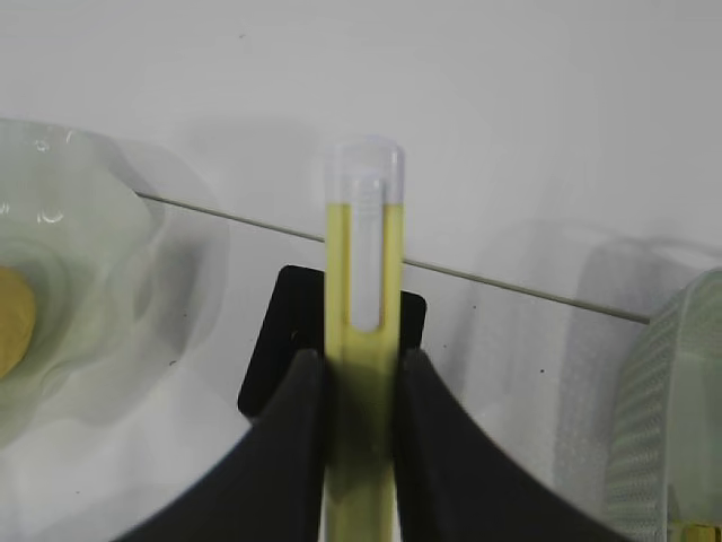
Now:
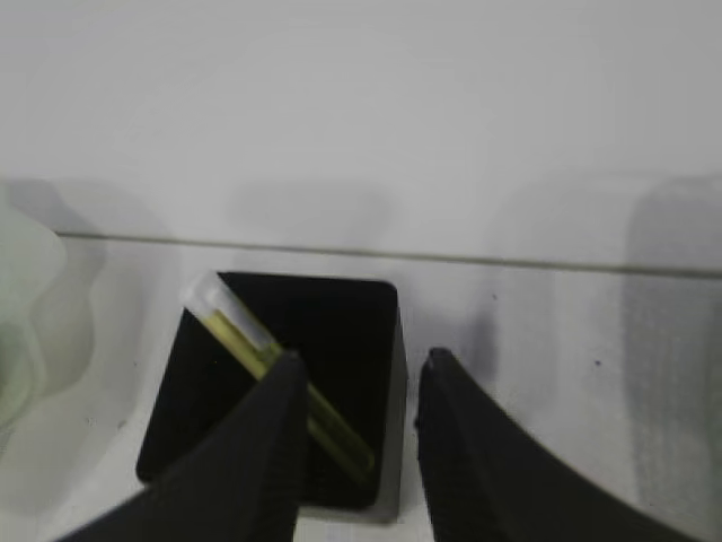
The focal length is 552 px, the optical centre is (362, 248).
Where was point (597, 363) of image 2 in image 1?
[542, 371]
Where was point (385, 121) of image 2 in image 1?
[409, 145]
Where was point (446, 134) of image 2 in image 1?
[457, 167]
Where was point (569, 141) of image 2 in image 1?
[551, 193]
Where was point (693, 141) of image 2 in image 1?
[644, 212]
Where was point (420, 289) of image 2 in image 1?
[419, 292]
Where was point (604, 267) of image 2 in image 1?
[559, 299]
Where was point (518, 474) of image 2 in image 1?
on the gripper
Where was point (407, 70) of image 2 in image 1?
[433, 103]
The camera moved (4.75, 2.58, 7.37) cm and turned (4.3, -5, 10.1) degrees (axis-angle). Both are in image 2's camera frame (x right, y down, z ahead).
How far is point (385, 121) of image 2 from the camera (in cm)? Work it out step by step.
Same point in image 1: (409, 145)
Lens distortion: small
Without the rotation = (409, 145) rotated by (-4.3, 5, -10.1) degrees = (442, 176)
Shift in x = 442 - 385 = 57 px
Pixels from centre = 442 - 362 = 80 px
Depth = (focal length × move right - pixels from centre × move ahead) / shift = (552 × 4.75 - 80 × 7.37) / 57 = (2622 - 589.6) / 57 = 2032.4 / 57 = 35.7 cm
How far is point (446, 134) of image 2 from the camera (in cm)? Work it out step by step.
Same point in image 1: (457, 167)
Lens distortion: small
Without the rotation = (457, 167) rotated by (-4.3, 5, -10.1) degrees = (494, 188)
Shift in y = 188 - 134 = 54 px
Pixels from centre = 188 - 248 = -60 px
Depth = (focal length × move down - pixels from centre × move ahead) / shift = (552 × 2.58 - (-60) × 7.37) / 54 = (1424.16 - (-442.2)) / 54 = 1866.36 / 54 = 34.6 cm
